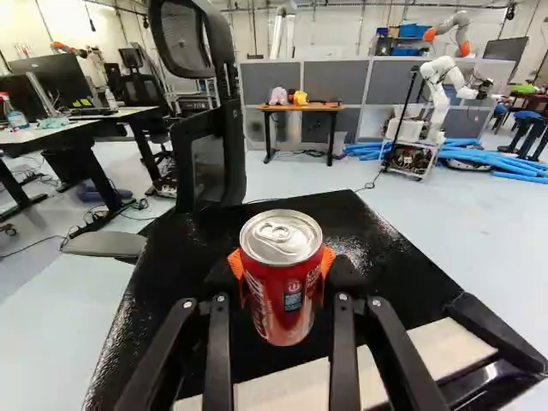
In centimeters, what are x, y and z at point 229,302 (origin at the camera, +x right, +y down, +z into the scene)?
(-3.2, 5.3, 12.4)

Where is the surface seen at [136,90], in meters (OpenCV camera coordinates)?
(-1.492, -1.281, 2.067)

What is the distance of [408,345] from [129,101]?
2.900 meters

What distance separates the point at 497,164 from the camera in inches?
97.48

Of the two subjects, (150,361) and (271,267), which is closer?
(150,361)

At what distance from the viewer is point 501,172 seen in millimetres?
2472

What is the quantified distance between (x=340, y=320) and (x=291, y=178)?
2.474 meters

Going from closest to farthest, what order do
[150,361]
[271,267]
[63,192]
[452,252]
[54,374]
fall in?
[150,361] < [271,267] < [54,374] < [452,252] < [63,192]

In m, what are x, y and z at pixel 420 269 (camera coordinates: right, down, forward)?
(0.215, 0.084, 0.316)

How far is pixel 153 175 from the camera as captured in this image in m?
2.191

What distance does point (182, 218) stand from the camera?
1.464 feet

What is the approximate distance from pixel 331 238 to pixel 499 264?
5.750ft

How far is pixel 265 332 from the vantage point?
0.168 metres

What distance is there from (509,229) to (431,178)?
3.270 ft

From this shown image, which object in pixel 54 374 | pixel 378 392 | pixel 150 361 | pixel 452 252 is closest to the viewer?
pixel 150 361

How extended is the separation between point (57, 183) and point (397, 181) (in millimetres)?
4128

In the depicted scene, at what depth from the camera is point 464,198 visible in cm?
208.7

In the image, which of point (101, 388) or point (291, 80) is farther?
point (291, 80)

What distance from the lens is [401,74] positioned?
8.159ft

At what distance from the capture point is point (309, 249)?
5.21 inches

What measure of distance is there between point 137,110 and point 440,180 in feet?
10.867

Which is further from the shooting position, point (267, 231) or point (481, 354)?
point (481, 354)

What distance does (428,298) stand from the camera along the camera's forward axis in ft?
0.904
